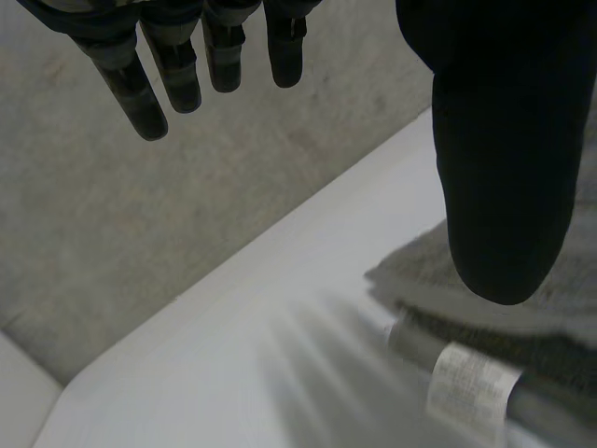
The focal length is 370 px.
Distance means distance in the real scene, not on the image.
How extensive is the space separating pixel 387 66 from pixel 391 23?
8.2 centimetres

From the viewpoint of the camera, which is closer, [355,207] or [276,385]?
[276,385]

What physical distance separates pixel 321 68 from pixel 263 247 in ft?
1.171

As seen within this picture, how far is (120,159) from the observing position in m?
0.610

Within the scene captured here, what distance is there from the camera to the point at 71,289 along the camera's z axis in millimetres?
616

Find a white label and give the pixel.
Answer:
[469, 389]

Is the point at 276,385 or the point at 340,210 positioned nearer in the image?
the point at 276,385

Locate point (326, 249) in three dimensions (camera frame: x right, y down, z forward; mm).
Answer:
(39, 33, 544)

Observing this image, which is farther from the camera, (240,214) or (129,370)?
(240,214)

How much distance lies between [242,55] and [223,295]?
417 millimetres

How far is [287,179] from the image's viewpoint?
70.4cm

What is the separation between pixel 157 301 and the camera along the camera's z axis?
2.162ft

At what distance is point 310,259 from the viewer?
0.541m

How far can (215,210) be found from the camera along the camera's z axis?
26.40 inches

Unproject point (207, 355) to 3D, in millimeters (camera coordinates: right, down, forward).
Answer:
(-115, 160, 456)

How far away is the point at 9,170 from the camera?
0.564 meters

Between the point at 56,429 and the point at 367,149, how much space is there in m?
0.684

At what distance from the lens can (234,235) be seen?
68.7 cm
